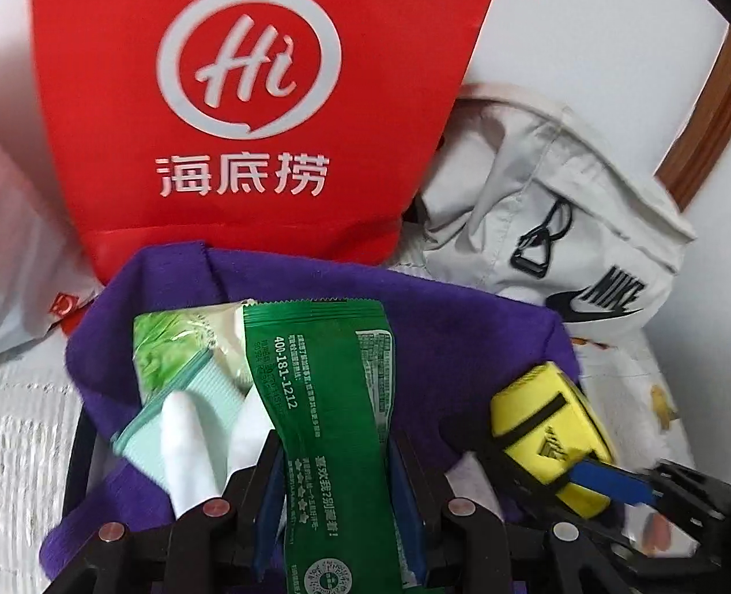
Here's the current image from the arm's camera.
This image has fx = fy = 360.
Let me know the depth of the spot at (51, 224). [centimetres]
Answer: 16.3
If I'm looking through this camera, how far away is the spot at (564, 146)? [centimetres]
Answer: 20.0
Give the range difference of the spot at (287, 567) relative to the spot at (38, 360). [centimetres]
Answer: -7.8
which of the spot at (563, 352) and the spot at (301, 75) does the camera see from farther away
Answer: spot at (563, 352)
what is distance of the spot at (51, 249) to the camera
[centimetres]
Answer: 16.7
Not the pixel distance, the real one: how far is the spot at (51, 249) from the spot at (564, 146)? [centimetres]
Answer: 35.2
